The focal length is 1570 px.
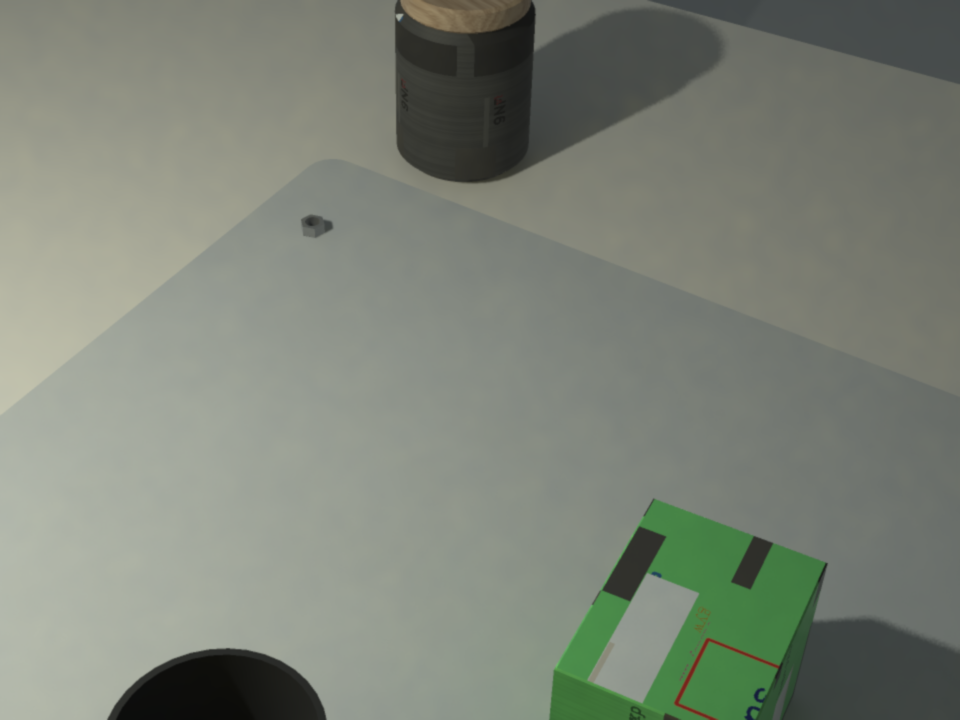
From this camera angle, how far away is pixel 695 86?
41.66 inches

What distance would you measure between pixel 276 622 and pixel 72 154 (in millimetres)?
402

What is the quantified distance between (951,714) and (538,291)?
33.2cm

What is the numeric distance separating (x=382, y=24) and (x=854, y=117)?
334 millimetres

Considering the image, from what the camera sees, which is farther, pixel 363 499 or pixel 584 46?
pixel 584 46

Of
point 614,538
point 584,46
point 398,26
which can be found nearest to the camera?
point 614,538

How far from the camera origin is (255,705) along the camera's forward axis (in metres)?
0.605

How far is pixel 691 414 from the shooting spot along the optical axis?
2.680ft

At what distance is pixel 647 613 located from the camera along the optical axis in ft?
1.981

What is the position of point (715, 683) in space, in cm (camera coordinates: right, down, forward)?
(8.7, 12.0, 58.0)

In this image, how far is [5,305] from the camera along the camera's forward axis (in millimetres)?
870

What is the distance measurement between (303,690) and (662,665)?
13.4cm

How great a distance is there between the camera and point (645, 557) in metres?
0.625

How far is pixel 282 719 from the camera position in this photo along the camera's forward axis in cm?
60.1

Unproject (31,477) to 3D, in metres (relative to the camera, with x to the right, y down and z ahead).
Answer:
(-0.220, 0.058, 0.771)

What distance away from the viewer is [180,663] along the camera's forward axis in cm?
58.9

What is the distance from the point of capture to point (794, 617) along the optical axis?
0.604 metres

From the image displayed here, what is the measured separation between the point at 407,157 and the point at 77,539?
342mm

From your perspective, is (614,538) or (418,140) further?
(418,140)

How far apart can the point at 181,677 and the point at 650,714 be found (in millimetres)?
176

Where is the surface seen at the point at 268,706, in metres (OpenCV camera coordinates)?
(-0.081, 0.133, 0.602)

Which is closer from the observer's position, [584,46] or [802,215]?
[802,215]

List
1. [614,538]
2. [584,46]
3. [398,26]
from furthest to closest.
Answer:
[584,46] → [398,26] → [614,538]
